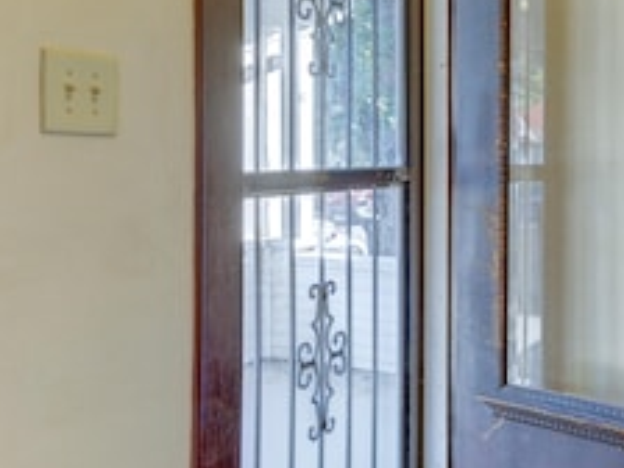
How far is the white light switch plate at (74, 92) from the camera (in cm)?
110.1
